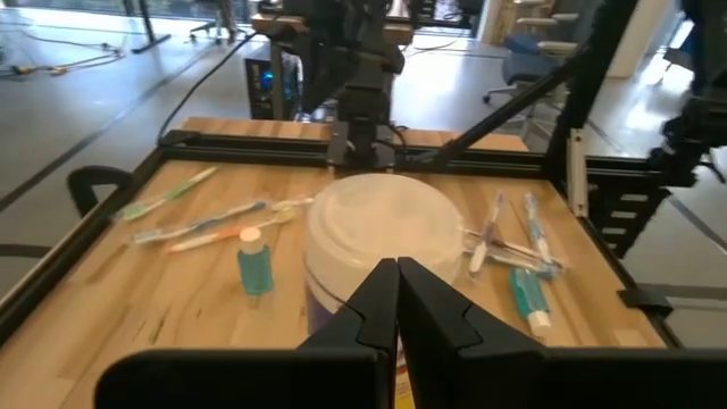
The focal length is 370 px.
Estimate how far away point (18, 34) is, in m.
3.672
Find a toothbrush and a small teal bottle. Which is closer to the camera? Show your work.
Toothbrush: pixel (138, 209), depth ~ 55.5 cm
Small teal bottle: pixel (253, 255), depth ~ 40.1 cm
Depths: 40.1 < 55.5
Answer: small teal bottle
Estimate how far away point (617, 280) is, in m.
0.496
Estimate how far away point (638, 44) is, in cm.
365.0
